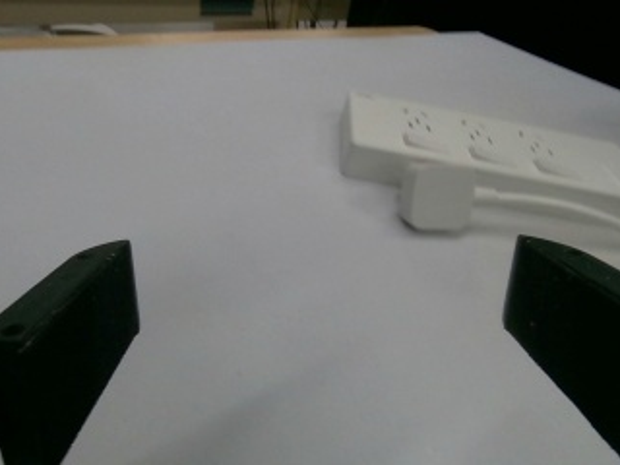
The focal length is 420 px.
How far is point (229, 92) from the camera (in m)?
0.34
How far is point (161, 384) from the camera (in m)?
0.15
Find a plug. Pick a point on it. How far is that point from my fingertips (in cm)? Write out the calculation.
Where the fingertips would meet: pixel (313, 260), depth ~ 11.4 cm
Plug: pixel (438, 185), depth ~ 22.5 cm
Forward = object depth - fingertip depth = 22.5 - 11.4 = 11.1 cm
Right of the fingertips ~ 7.7 cm
Down from the fingertips ~ -3.3 cm
Total distance = sqrt(forward**2 + right**2 + down**2) = sqrt(11.1**2 + 7.7**2 + (-3.3)**2) = 13.9 cm
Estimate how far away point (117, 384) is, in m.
0.14
